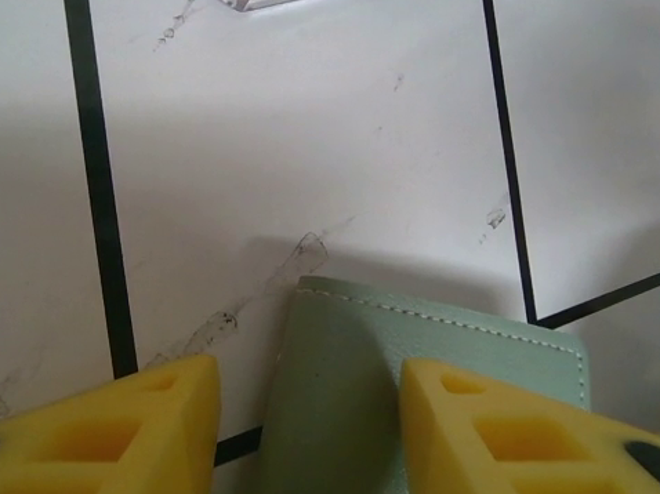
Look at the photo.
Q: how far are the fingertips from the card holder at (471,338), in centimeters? Estimated at 3.3 cm.
